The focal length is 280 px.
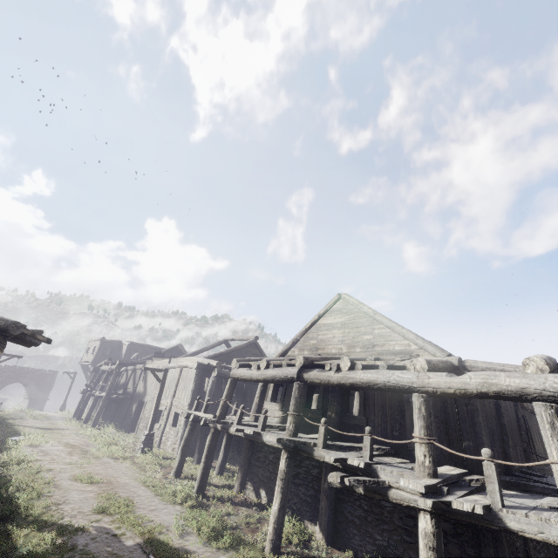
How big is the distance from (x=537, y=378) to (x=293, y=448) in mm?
6480

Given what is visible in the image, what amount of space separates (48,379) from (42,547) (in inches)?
1702

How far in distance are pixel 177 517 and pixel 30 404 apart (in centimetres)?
4372

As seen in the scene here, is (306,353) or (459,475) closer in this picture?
(459,475)

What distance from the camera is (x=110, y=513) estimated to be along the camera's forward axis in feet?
27.8

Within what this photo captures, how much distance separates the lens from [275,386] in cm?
1405

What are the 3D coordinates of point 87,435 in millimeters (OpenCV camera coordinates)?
(-12872, 10526, 18766)

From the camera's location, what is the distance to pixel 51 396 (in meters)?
77.0

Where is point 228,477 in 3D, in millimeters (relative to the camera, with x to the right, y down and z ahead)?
(-2573, 10181, 14320)

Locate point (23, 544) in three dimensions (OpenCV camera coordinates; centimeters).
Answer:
(-612, 637, 669)

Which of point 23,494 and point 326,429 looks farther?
point 23,494

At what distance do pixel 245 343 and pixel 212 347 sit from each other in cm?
471

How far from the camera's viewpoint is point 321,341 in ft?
43.5

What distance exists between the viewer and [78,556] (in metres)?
6.32

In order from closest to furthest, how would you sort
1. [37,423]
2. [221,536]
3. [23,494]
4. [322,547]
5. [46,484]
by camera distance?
[221,536] < [322,547] < [23,494] < [46,484] < [37,423]

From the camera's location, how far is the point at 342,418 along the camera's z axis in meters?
10.5

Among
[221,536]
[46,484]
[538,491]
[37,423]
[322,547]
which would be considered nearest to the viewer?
[538,491]

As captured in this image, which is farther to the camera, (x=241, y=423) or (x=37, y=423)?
(x=37, y=423)

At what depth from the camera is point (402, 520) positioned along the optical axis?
7934 millimetres

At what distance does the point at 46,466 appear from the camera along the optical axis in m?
11.7

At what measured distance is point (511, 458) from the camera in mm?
8586

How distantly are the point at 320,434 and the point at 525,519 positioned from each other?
4.77 meters

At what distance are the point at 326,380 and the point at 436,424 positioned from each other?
3.39 metres
